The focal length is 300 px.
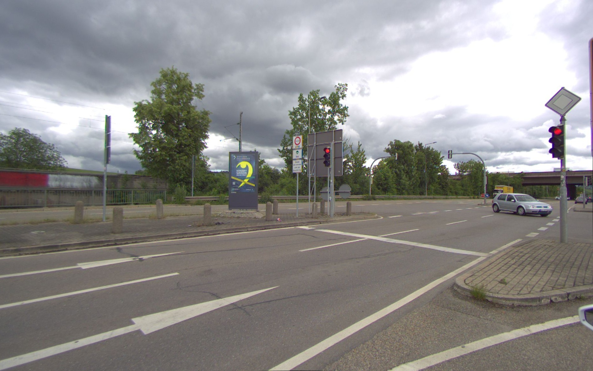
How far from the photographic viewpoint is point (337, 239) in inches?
336

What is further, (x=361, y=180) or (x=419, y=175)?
(x=419, y=175)

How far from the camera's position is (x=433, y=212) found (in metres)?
18.6

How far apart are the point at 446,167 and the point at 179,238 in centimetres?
7411

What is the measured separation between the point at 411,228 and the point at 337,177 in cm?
3044

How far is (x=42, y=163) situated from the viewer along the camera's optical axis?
138 feet

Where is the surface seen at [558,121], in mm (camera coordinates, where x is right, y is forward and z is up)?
(7679, 8978, 1875)

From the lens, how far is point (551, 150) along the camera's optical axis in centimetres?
894

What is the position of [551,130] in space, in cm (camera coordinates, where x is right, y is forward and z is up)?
(738, 887, 161)

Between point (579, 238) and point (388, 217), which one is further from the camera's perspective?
point (388, 217)

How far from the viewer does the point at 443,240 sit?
28.8ft

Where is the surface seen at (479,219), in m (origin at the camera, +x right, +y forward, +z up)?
(9.21, 15.52, -1.55)

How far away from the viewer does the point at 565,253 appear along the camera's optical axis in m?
6.48

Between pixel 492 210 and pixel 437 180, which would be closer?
pixel 492 210

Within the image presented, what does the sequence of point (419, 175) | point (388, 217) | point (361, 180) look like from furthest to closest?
point (419, 175), point (361, 180), point (388, 217)

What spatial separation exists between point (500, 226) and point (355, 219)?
5960 mm

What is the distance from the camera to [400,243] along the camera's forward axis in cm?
812

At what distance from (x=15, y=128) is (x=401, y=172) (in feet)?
192

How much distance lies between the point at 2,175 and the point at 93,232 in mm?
20163

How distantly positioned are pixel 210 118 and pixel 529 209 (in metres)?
24.2

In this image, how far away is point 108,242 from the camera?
7.55 meters

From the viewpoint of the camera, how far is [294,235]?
9.10m

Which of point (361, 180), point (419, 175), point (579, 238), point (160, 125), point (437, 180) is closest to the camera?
point (579, 238)
